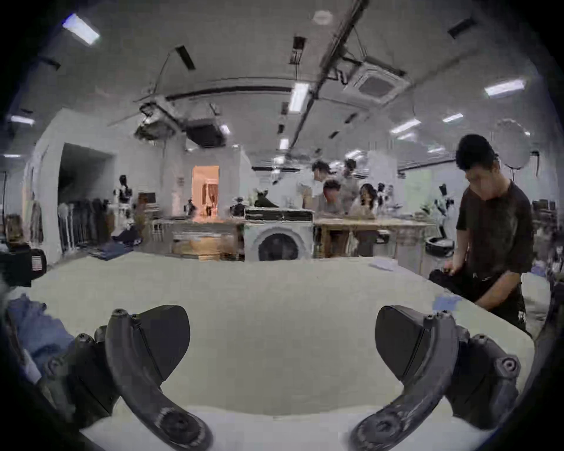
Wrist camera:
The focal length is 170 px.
### Work out how far pixel 371,270 is from the camera's viewpoint. (Unit: cm) No need to be exact. Spell it out.
Seventy-six centimetres.

### If you measured from the camera, would pixel 300,104 or pixel 171,159 be closer?
Pixel 300,104.

### I need the actual distance from pixel 371,270 to pixel 171,159, not the on-screen one. (Unit: cm) No need to be exact. Spell it out.
Six hundred fifty-seven centimetres.

### From the camera's point of view, which is nearer: pixel 374,341 or pixel 303,161?
Pixel 374,341.

### Say which is more distant from the camera: pixel 334,244 or pixel 211,95.
Pixel 211,95.

